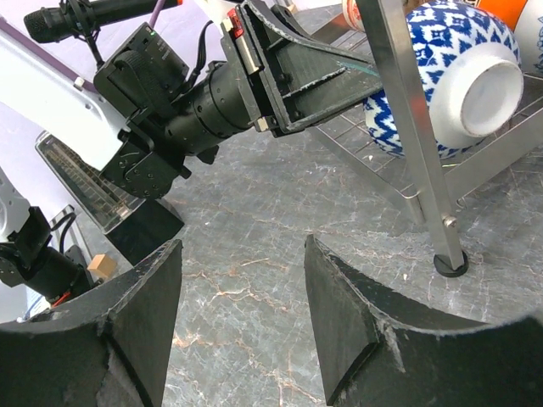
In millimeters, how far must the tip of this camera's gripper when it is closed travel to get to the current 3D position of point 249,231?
285

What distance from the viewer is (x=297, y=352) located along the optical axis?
0.301 meters

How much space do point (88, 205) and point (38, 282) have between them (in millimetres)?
138

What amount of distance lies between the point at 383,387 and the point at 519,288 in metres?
0.242

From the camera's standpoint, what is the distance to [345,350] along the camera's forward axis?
8.9 cm

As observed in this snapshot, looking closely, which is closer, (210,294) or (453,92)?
(453,92)

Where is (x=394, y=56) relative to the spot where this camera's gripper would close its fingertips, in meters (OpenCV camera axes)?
(0.067, -0.084, 0.020)

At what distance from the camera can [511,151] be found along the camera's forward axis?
264 mm

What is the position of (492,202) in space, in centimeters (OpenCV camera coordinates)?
(17.9, -0.1, 30.9)

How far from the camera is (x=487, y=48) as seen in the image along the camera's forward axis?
0.234m

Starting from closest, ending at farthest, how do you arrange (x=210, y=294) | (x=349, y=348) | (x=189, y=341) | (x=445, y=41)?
(x=349, y=348), (x=445, y=41), (x=189, y=341), (x=210, y=294)

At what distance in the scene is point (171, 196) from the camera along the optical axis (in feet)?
1.913

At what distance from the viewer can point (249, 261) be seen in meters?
0.399

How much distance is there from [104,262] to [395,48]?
487 mm

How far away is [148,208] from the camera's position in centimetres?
47.9

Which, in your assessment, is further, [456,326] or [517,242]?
[517,242]

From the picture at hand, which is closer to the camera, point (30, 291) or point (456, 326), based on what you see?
point (456, 326)

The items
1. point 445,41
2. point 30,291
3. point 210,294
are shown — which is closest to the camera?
point 445,41

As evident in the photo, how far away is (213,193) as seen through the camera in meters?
0.527

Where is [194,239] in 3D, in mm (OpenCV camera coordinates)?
(-101, 47, 476)

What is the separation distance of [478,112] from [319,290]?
19.2 cm

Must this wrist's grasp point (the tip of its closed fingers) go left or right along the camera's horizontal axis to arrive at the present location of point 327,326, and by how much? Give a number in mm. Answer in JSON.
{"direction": "right", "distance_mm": 28}

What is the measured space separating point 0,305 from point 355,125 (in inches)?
26.76

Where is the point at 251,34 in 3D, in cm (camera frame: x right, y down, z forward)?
(-1.5, -12.3, 26.7)

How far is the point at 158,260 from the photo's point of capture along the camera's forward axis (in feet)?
0.366

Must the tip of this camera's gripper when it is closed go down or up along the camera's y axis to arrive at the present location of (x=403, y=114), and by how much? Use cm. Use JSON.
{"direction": "up", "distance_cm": 6.3}

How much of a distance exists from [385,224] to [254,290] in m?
0.142
